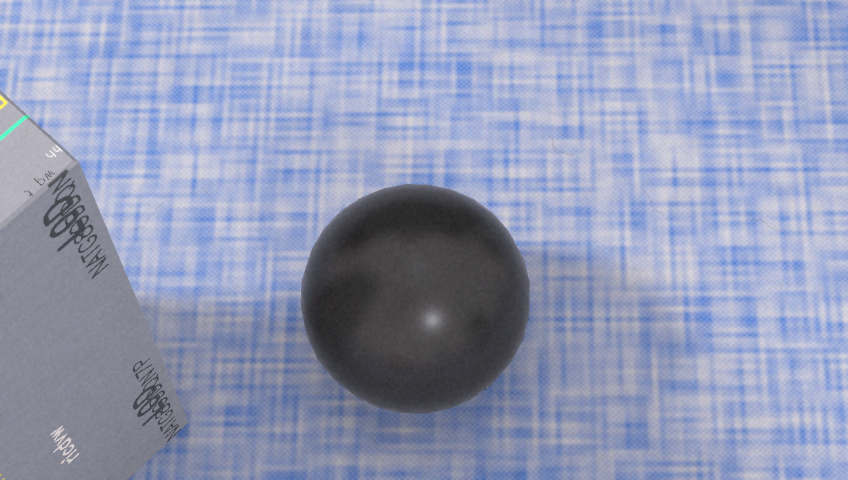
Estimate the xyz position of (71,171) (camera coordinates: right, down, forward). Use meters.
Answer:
(-0.079, -0.015, 0.436)

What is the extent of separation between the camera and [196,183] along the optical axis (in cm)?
62.3

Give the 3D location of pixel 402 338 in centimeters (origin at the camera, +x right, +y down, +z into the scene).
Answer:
(-0.6, 2.7, 53.4)

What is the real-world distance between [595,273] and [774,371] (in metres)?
0.062

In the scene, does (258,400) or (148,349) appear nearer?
(148,349)

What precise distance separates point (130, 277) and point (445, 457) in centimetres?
11.6

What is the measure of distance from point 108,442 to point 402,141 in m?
0.143

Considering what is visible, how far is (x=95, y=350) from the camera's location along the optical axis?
0.505m

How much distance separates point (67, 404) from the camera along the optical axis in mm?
514

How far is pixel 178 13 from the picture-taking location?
651 millimetres

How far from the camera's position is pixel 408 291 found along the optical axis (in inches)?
20.95

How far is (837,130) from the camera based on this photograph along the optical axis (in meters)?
0.622

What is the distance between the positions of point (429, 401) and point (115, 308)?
0.326ft

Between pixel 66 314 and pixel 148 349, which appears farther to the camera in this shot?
pixel 148 349

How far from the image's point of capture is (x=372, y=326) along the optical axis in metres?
0.535

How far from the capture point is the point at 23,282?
45.3 cm

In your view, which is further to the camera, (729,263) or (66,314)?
(729,263)
